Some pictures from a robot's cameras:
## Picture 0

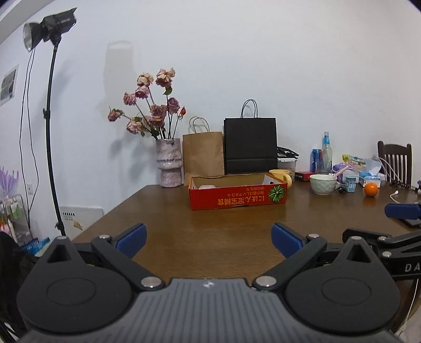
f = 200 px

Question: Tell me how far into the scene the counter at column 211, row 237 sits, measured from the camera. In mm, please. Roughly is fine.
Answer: 435

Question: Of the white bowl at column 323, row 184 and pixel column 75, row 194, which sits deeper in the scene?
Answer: pixel column 75, row 194

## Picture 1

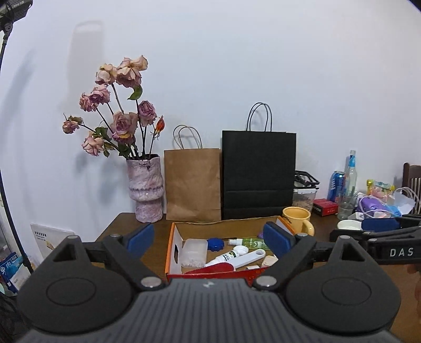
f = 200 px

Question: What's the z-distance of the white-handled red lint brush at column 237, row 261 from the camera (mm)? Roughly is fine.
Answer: 452

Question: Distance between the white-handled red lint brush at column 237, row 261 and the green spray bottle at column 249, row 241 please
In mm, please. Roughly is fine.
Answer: 93

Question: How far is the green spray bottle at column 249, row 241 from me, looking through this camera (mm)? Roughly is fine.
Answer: 530

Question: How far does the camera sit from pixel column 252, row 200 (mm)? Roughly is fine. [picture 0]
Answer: 629

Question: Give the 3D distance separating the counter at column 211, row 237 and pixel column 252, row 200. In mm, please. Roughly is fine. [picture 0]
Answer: 245

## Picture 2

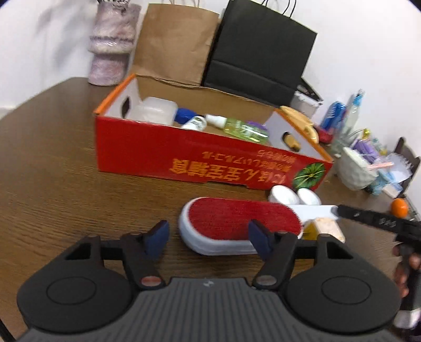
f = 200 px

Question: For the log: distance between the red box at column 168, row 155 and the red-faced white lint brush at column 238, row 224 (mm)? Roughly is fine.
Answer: 102

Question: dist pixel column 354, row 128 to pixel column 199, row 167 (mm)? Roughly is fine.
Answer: 841

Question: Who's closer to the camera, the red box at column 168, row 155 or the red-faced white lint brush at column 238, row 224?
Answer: red-faced white lint brush

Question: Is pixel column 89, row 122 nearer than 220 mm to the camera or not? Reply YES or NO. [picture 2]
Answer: NO

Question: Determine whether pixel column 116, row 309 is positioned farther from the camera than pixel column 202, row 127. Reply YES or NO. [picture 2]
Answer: NO

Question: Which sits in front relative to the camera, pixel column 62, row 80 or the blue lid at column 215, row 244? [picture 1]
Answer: blue lid at column 215, row 244

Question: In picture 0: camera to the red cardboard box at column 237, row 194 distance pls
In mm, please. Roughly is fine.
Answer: 620

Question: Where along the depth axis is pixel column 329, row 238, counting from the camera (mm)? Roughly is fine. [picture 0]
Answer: 369

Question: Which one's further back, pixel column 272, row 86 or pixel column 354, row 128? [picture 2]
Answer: pixel column 354, row 128

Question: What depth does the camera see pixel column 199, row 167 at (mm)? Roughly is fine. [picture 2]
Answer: 224

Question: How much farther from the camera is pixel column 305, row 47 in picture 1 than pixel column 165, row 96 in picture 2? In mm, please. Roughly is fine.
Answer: 255

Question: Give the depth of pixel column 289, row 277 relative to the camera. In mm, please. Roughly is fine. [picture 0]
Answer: 61

